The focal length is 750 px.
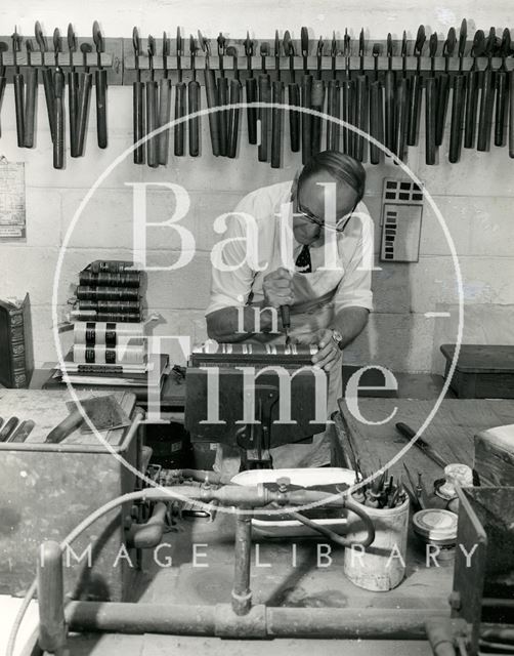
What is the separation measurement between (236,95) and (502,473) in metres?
2.15

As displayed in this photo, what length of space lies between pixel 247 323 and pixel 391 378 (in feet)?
3.70

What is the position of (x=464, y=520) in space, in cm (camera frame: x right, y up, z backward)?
(33, -31, -119)

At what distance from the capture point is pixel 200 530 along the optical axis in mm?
1614

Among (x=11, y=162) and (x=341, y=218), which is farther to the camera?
(x=11, y=162)

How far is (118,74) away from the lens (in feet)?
10.7

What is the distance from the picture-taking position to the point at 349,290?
2.85 metres

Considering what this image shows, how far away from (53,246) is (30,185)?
29 centimetres

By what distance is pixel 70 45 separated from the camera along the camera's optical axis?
311cm

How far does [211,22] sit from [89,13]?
528 millimetres

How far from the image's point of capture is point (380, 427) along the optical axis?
219 centimetres

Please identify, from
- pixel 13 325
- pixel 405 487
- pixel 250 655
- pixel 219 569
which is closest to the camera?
pixel 250 655

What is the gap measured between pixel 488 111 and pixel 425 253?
675mm

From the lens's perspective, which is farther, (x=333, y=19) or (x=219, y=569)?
(x=333, y=19)

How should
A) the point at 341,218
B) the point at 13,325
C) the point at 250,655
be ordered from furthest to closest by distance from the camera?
the point at 13,325, the point at 341,218, the point at 250,655

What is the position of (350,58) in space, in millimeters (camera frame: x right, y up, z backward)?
(390, 1120, -3123)

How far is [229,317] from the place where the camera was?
2570 millimetres

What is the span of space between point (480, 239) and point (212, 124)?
4.36 ft

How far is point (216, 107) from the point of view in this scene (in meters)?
3.14

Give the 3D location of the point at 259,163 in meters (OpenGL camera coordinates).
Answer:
(0.01, 0.73, -3.34)

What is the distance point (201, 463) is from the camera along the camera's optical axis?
3.36 metres

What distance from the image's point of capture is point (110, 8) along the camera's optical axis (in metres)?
3.24

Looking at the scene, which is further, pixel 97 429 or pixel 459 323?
pixel 459 323
